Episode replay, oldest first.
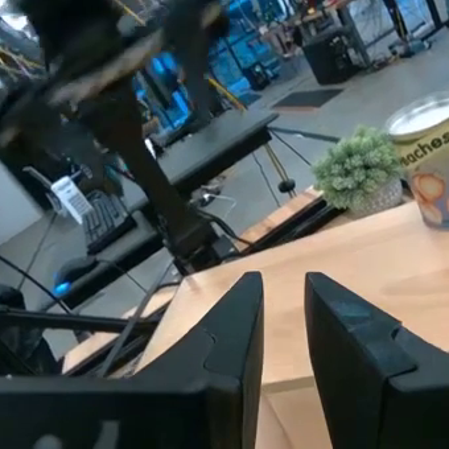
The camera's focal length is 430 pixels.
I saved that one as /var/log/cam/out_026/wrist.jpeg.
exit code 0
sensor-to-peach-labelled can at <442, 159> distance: 0.34 m
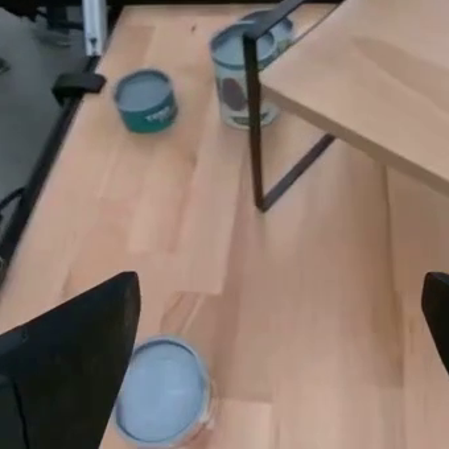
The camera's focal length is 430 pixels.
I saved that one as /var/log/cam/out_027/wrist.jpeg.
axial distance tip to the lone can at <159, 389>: 0.11 m
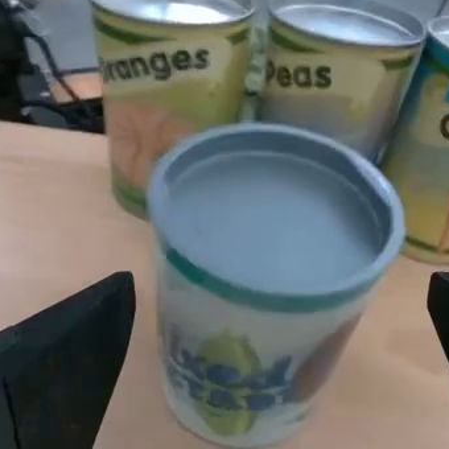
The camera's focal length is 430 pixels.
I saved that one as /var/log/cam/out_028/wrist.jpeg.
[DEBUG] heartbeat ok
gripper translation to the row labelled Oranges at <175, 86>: 0.04 m left, 0.04 m up, 0.08 m forward
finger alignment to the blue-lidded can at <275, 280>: 0.00 m left, 0.01 m up
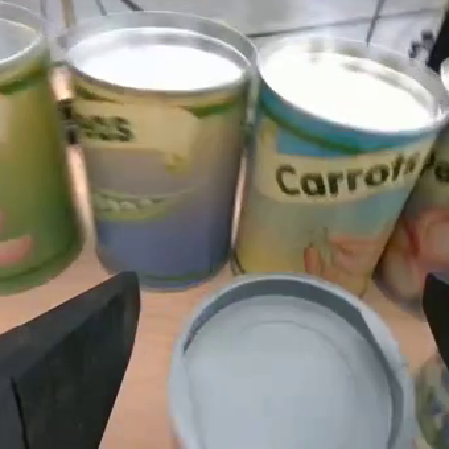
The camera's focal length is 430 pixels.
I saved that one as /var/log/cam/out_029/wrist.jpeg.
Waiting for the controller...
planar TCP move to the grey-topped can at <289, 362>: 0.00 m right, 0.02 m down
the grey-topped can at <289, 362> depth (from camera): 0.12 m
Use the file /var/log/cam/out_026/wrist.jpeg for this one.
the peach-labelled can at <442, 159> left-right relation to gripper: right
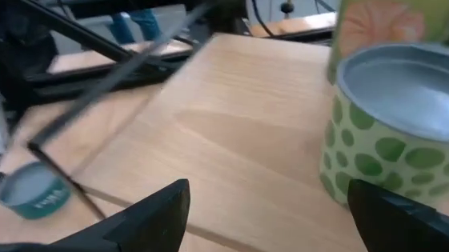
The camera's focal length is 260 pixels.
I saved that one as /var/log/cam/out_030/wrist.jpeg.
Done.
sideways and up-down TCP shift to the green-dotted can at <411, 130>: 0.04 m right, 0.03 m up
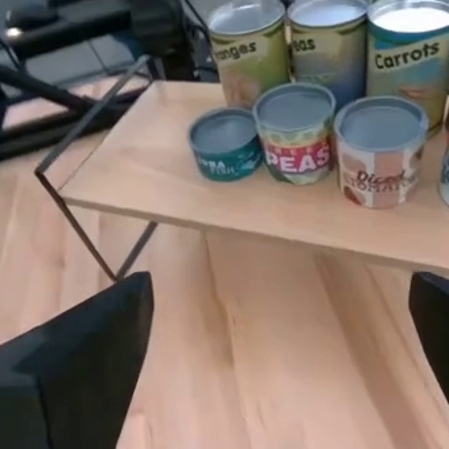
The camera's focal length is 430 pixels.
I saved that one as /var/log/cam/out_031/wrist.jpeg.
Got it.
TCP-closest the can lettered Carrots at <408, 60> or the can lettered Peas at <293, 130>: the can lettered Peas
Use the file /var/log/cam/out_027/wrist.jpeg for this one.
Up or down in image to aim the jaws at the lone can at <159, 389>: down
